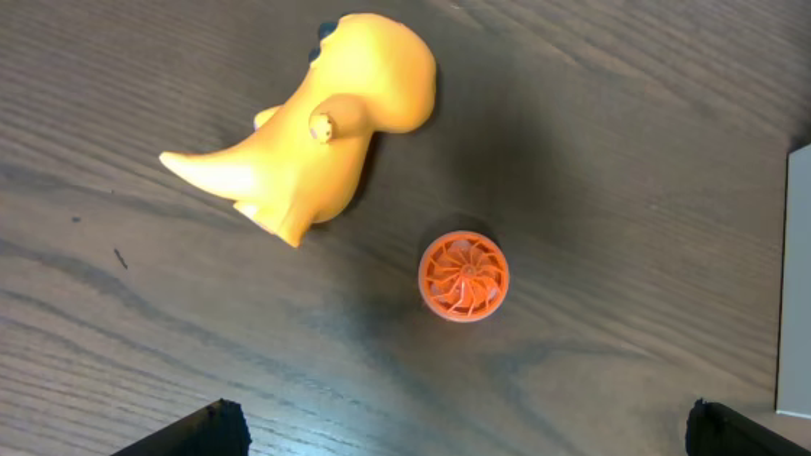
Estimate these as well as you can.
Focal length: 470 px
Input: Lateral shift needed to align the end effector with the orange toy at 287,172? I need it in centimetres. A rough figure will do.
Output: Best guess: 8 cm to the left.
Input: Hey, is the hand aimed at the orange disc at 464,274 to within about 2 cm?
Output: no
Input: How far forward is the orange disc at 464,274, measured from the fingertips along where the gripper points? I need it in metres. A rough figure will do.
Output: 0.16 m or so.
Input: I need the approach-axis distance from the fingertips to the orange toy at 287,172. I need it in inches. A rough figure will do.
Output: Still 6 in.
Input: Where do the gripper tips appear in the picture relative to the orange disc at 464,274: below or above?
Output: The gripper tips appear below the orange disc at 464,274 in the picture.
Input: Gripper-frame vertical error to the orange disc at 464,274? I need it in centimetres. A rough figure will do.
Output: Move 5 cm down.
